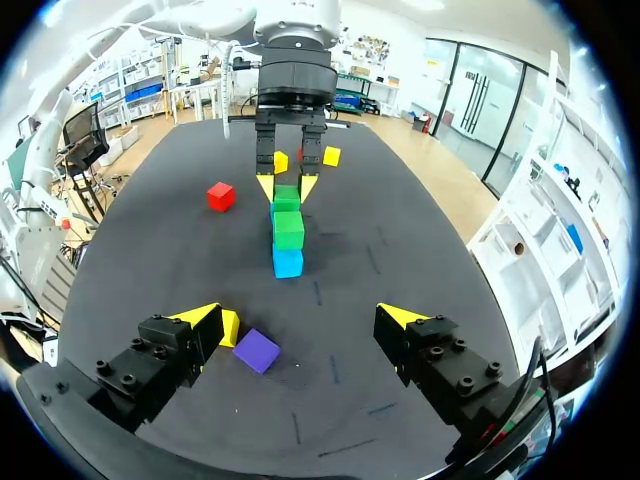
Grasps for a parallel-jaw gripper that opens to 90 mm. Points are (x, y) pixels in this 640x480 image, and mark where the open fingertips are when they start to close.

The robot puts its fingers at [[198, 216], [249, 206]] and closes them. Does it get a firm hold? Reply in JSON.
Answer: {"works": false, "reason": "slips"}

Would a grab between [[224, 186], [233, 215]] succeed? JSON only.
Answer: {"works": true}

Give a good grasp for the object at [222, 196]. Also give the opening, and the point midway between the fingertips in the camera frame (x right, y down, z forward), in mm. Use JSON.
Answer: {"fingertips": [[198, 205], [246, 195]], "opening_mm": 79, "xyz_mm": [-131, -51, 308]}

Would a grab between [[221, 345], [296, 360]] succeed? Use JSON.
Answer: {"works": false, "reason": "blocked"}

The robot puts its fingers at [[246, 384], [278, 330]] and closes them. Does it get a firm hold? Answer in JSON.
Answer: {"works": true}

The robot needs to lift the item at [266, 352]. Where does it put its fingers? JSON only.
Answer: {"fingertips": [[234, 380], [281, 327]]}

